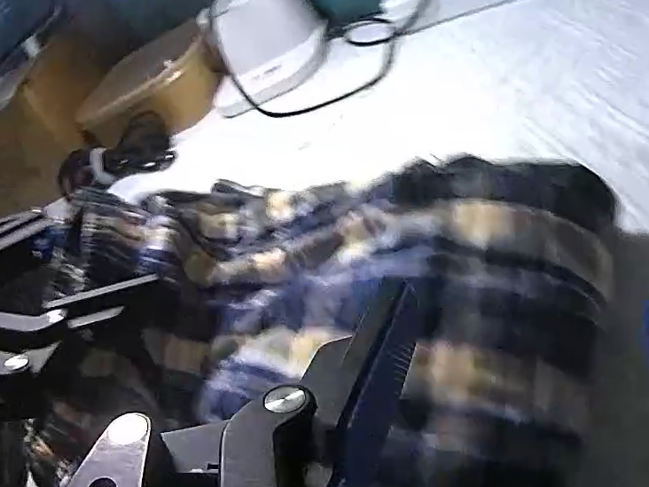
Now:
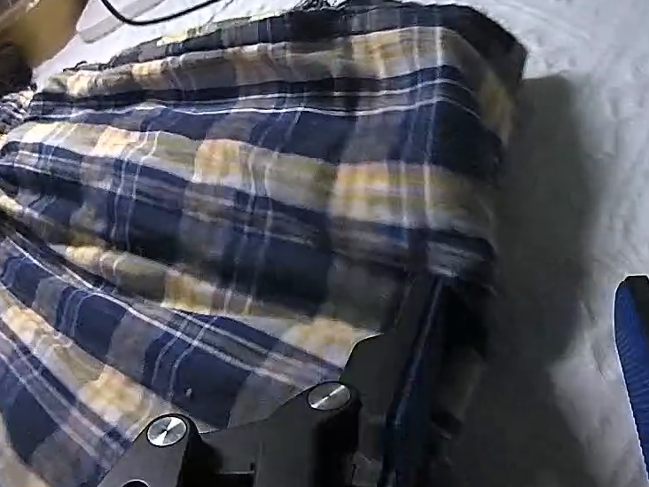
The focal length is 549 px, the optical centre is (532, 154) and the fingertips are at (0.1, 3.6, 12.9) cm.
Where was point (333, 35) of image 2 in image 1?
[436, 196]
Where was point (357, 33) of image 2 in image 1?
[459, 196]
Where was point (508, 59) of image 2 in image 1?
[606, 220]
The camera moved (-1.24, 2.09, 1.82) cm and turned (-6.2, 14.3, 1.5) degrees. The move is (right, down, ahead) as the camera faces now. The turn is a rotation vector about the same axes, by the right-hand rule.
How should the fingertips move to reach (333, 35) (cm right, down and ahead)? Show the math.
Match in image 1: (436, 196)
Lens distortion: too large to triangulate
Estimated depth ~ 15.2 cm
Right of the camera ~ -5.9 cm
Down from the camera ~ -3.5 cm
Offset = (right, down, depth) - fingertips = (-5.9, -3.5, 15.2) - (0.1, 3.6, 12.9) = (-6.0, -7.1, 2.3) cm
Between the fingers? no
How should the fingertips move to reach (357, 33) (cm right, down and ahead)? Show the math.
Match in image 1: (459, 196)
Lens distortion: too large to triangulate
Estimated depth ~ 15.2 cm
Right of the camera ~ -5.1 cm
Down from the camera ~ -3.5 cm
Offset = (right, down, depth) - fingertips = (-5.1, -3.5, 15.2) - (0.1, 3.6, 12.9) = (-5.2, -7.1, 2.3) cm
Between the fingers? no
